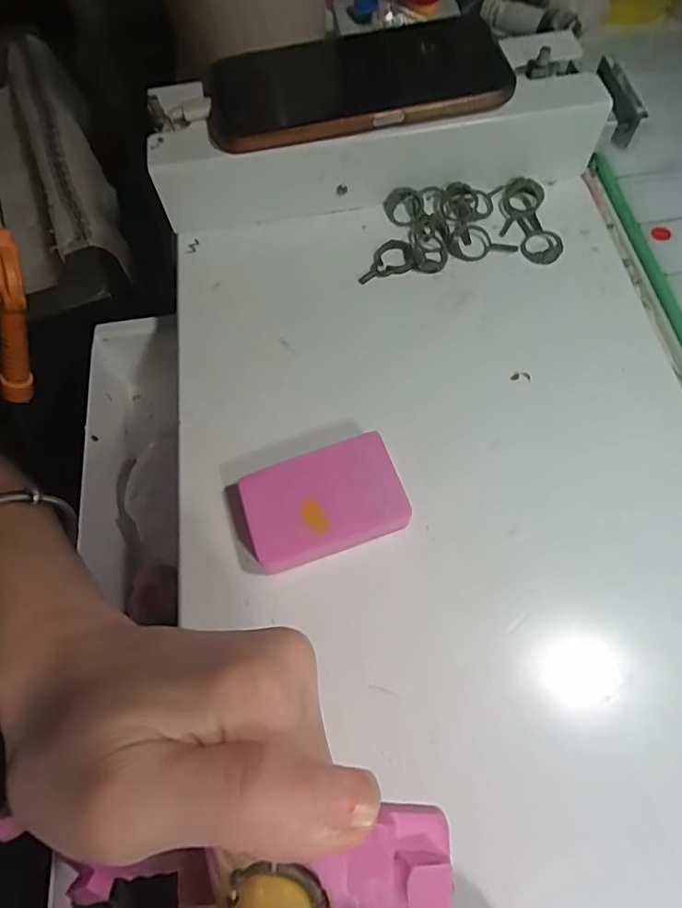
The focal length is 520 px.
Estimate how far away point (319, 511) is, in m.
0.22
